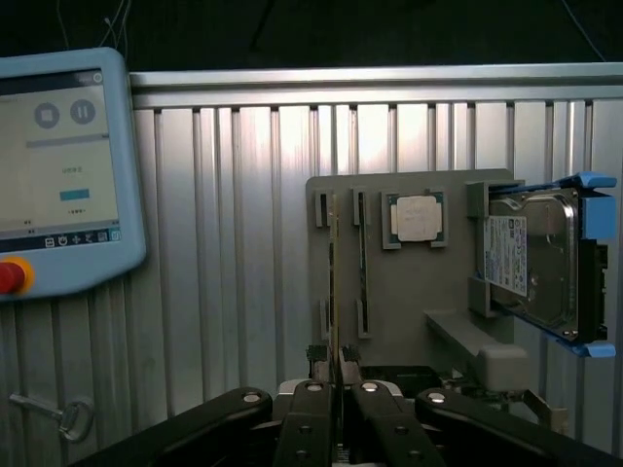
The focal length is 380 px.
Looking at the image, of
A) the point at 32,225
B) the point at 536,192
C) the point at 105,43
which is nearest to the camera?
the point at 536,192

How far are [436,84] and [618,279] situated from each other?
0.279 metres

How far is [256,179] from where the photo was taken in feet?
1.290

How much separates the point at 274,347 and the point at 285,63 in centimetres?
99.8

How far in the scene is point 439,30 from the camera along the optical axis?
3.816 ft

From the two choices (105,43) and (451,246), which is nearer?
(451,246)

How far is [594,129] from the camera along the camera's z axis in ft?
1.268

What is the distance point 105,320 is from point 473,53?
124.2 centimetres

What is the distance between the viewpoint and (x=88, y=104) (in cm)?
35.9

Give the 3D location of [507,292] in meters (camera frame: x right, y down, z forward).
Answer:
(0.165, 0.045, 0.318)

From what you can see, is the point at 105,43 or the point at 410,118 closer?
the point at 410,118

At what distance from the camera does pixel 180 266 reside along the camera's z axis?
15.66 inches

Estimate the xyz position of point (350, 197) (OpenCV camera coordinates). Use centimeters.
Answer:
(4.0, -4.1, 38.1)

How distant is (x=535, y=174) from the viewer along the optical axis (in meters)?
0.388

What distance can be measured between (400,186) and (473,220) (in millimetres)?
80

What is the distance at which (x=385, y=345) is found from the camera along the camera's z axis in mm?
389

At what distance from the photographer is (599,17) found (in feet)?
3.939

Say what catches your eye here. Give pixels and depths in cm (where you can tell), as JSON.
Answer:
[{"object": "pale blue control tablet", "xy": [57, 164], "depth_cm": 36.2}, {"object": "hard drive", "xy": [531, 262], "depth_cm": 28.2}, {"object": "holder", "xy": [408, 292], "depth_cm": 38.6}, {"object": "counter", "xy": [234, 244], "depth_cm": 39.7}, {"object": "processor", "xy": [416, 216], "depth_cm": 36.9}, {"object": "ram", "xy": [337, 281]}]
